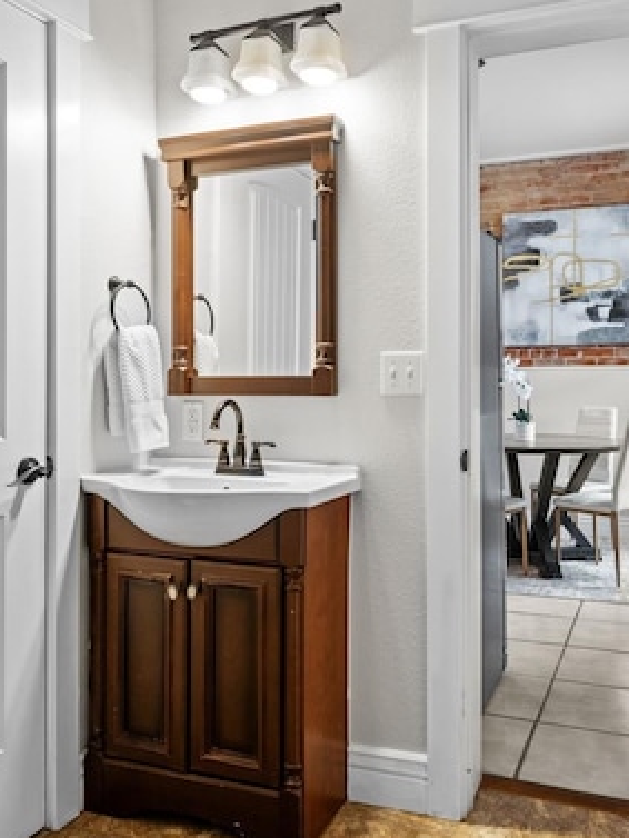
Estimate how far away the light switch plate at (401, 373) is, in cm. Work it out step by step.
Edges: (401, 351), (401, 396)
Physical size ≈ 12.0 cm
Size in pixels = 396 − 351 = 45 px
Focal length ≈ 800 px
Depth = focal length × physical size ÷ size in pixels = 800 × 12.0 ÷ 45 = 213.3 cm
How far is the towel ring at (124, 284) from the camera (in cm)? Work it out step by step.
Edges: (118, 276), (118, 327)
Physical size ≈ 14.6 cm
Size in pixels = 327 − 276 = 51 px
Depth = focal length × physical size ÷ size in pixels = 800 × 14.6 ÷ 51 = 229.0 cm
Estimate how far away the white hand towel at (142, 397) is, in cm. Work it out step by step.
Edges: (134, 324), (149, 454)
Physical size ≈ 37.0 cm
Size in pixels = √((149 − 134)² + (454 − 324)²) = 131 px
Depth = focal length × physical size ÷ size in pixels = 800 × 37.0 ÷ 131 = 226.0 cm
